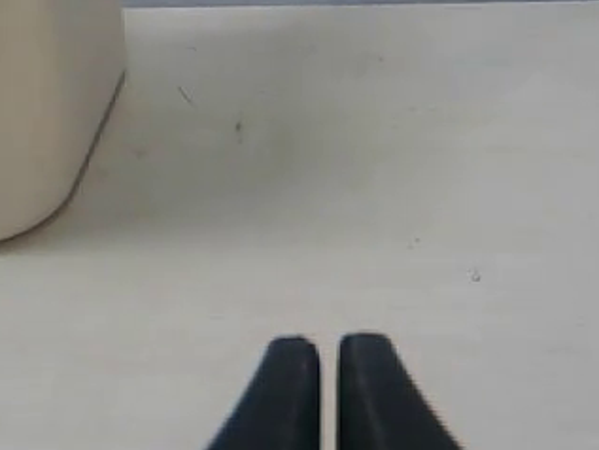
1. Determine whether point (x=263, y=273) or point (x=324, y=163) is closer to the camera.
Point (x=263, y=273).
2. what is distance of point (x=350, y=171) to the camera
49.5 cm.
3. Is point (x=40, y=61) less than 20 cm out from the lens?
No.
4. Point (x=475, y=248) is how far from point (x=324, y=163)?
10.6 cm.
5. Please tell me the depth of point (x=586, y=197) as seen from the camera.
46.1 cm.
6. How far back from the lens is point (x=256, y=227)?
45.8 cm.
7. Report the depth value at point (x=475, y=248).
43.4 cm.
